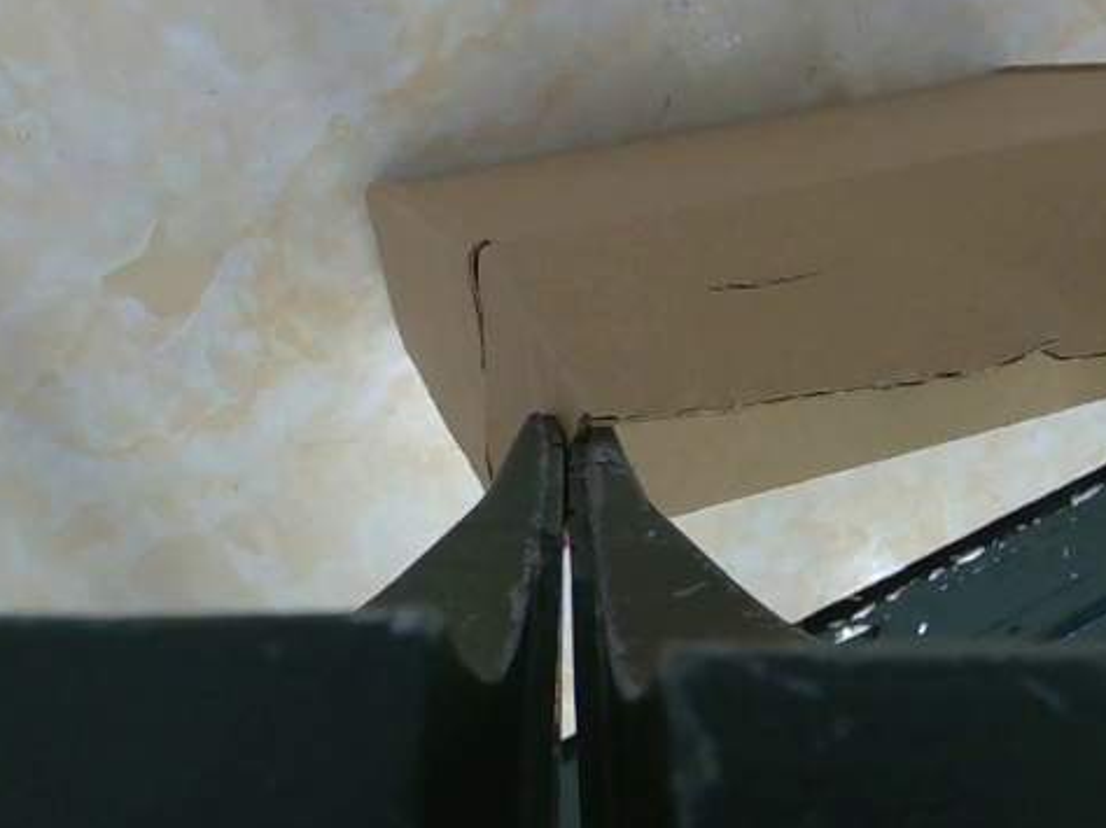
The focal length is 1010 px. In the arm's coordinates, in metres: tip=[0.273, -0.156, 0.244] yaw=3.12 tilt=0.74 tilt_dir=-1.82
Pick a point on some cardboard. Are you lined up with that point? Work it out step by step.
Cardboard: at (813, 290)
Spot straight below the gripper: (535, 397)
Gap right in the image ≈ 0.048 m
Gap up in the image ≈ 0.019 m
Image right, in the arm's axes = (cos(yaw), sin(yaw)) = (cos(3.12), sin(3.12)) = (-1.000, 0.022)
Image up, in the arm's axes = (-sin(yaw), cos(yaw)) = (-0.022, -1.000)
Move = gap right × image right + gap up × image up = 0.048 × (-1.000, 0.022) + 0.019 × (-0.022, -1.000) = (-0.048, -0.018) m
Goal = tip + move = (0.273, -0.156) + (-0.048, -0.018) = (0.225, -0.174) m
Distance to move = √((-0.048)² + (-0.018)²) = 0.051 m
Lined up (within 0.02 m)? 0.051 ≥ 0.02, so no
